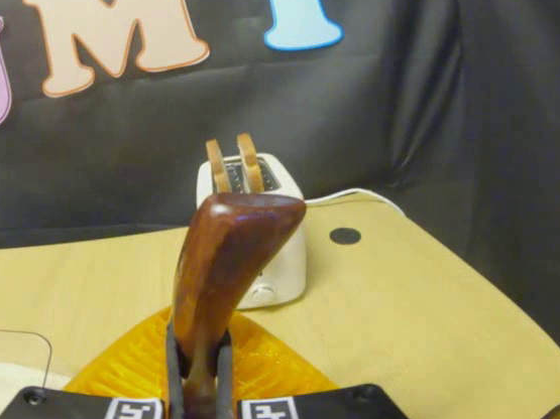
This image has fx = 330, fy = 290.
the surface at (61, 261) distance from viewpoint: 50.5 centimetres
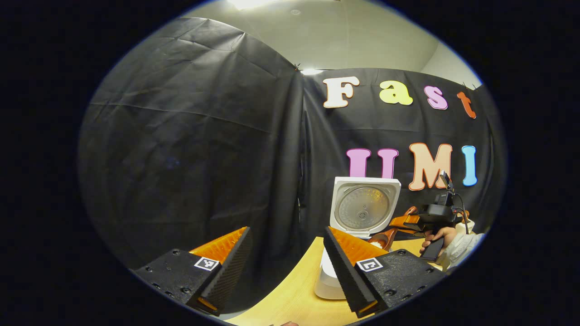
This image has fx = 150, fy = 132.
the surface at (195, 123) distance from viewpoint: 34.7 centimetres
